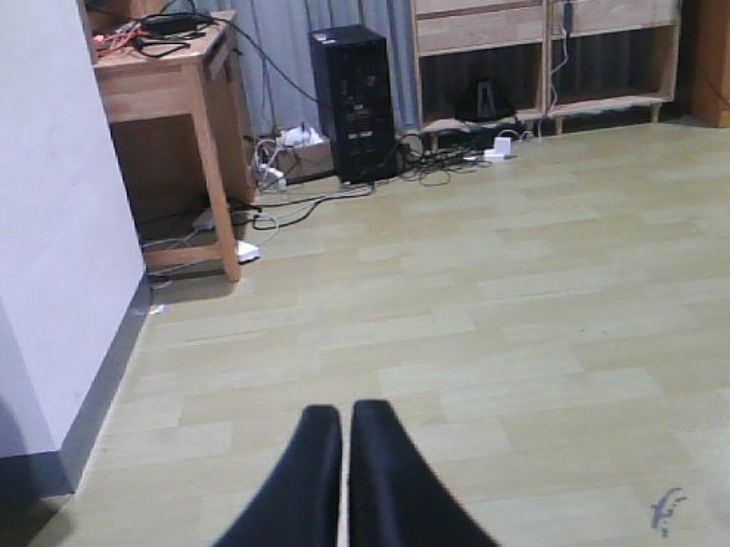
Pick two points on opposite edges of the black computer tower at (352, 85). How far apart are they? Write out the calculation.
Actual size: about 64.3 cm
Endpoints: (345, 27), (364, 179)
Size in the image = sqrt((364 - 345)^2 + (179 - 27)^2) = 153 px
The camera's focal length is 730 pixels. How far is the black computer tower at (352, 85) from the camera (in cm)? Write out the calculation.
Depth = focal length * actual size / size in the image = 730 * 64.3 / 153 = 306.8 cm
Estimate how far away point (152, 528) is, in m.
1.403
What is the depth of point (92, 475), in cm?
156.5
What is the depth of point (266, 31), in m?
3.534
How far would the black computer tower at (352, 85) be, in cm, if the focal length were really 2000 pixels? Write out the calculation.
Depth = focal length * actual size / size in the image = 2000 * 64.3 / 153 = 840.5 cm
